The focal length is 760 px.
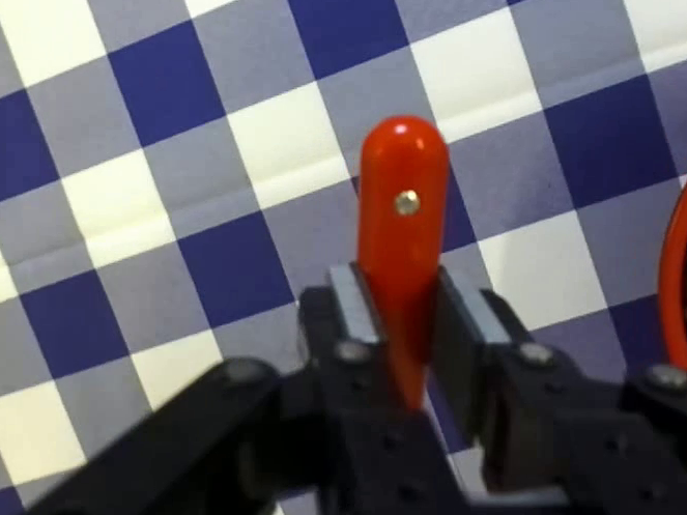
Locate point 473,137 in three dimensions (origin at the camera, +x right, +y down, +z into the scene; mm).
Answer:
(53, -50, 322)

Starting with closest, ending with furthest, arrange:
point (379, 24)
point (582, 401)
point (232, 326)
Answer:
point (582, 401), point (379, 24), point (232, 326)

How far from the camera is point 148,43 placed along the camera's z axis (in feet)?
1.052

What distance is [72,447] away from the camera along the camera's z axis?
1.182 ft

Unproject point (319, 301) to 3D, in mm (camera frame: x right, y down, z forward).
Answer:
(-5, 9, 160)

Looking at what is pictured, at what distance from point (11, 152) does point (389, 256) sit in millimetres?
241

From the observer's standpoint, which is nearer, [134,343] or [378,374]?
[378,374]

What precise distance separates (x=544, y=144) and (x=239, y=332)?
0.154 m

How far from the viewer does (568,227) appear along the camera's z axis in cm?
32.8

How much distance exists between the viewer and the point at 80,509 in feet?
0.287

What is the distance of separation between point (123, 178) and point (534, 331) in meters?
0.191

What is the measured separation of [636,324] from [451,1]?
0.155m

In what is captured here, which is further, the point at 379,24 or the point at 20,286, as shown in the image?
the point at 20,286

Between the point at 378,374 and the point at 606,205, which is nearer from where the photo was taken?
the point at 378,374

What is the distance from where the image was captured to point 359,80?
1.049 feet

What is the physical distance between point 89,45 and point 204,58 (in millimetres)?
52

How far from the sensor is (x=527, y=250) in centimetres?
33.1

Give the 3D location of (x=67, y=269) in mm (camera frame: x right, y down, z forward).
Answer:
(-128, 6, 343)

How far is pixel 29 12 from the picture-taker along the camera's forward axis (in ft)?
1.051

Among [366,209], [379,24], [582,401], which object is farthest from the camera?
[379,24]

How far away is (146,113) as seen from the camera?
0.327 metres

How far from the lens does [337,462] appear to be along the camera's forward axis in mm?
109

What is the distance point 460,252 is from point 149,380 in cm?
15.4
